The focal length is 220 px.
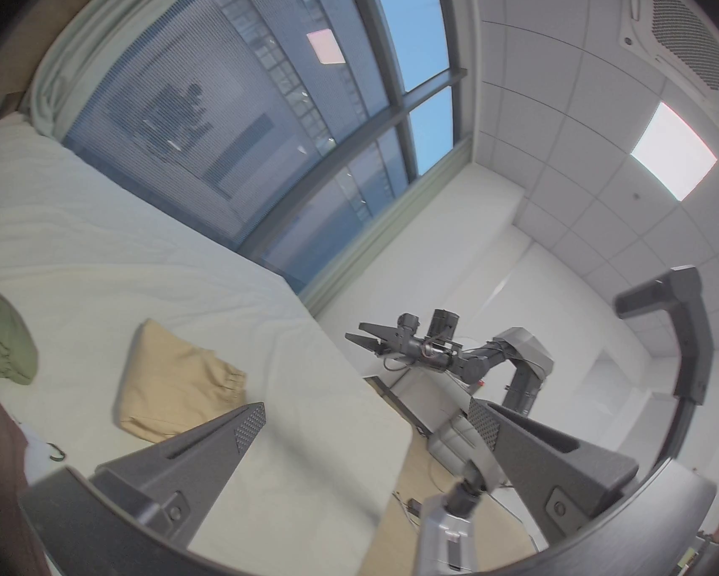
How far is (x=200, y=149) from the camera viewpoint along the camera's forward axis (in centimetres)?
86.9

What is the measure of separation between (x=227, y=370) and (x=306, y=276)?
64.18 inches

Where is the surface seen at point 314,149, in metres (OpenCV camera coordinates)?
(-0.315, -0.959, 1.354)

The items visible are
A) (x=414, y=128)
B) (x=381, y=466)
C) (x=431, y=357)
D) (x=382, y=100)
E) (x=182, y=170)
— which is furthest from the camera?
(x=414, y=128)

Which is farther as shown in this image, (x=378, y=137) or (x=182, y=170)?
(x=378, y=137)

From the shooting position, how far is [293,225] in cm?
156.8

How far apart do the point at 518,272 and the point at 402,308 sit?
1.784m

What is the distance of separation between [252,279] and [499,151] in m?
2.788

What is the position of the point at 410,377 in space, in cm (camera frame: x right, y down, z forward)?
(62.2, 109.3, 252.4)

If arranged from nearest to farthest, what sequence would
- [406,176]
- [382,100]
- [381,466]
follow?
[381,466] < [382,100] < [406,176]

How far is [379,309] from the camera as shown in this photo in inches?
88.48

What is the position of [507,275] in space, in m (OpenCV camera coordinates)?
(1.959, -0.179, 2.558)

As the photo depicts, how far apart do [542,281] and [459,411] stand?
203.2 centimetres

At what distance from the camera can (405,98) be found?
56.23 inches

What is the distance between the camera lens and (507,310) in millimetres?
2440

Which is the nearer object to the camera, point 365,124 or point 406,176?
point 365,124

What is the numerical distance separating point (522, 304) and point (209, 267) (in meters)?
3.183

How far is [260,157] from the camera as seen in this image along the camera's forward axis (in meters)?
1.147

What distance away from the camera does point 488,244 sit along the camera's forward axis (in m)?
2.225

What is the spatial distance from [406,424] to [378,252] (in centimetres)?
168.4

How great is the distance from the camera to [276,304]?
115.0 centimetres

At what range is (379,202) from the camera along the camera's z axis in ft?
6.939

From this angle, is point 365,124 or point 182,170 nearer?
point 182,170
